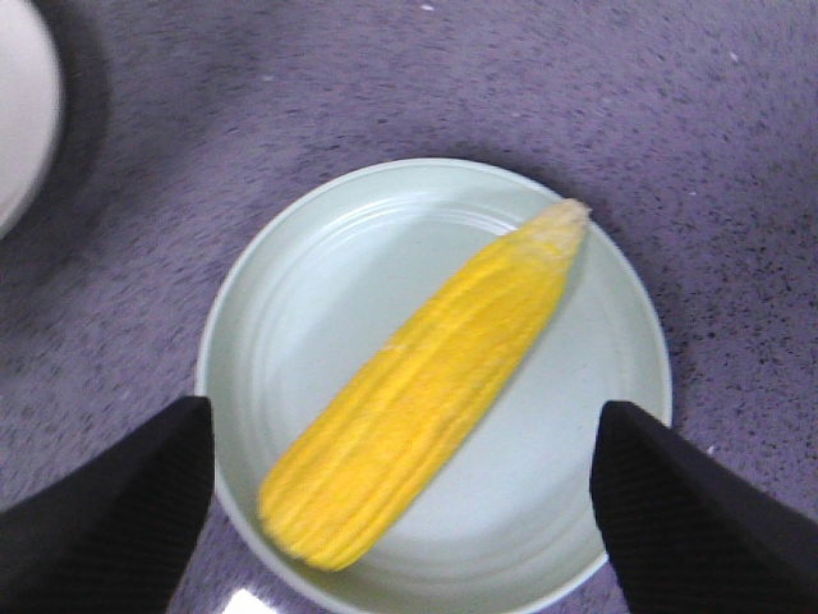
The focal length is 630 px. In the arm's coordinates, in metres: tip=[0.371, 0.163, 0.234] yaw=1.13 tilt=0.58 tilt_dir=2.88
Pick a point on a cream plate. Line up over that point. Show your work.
Cream plate: at (501, 536)
Spot straight below the gripper: (439, 431)
Error right in the picture ≈ 0.023 m
Error up in the picture ≈ -0.039 m
Picture right, in the arm's axes = (cos(yaw), sin(yaw)) = (cos(1.13), sin(1.13)) = (0.427, 0.904)
Picture up, in the arm's axes = (-sin(yaw), cos(yaw)) = (-0.904, 0.427)
Move = error right * picture right + error up * picture up = 0.023 * (0.427, 0.904) + (-0.039) * (-0.904, 0.427) = (0.045, 0.004) m
Goal = tip + move = (0.371, 0.163) + (0.045, 0.004) = (0.416, 0.167) m
Distance to move = sqrt(0.045^2 + 0.004^2) = 0.045 m
Already lined up (within 0.02 m)? 0.045 >= 0.02, so no
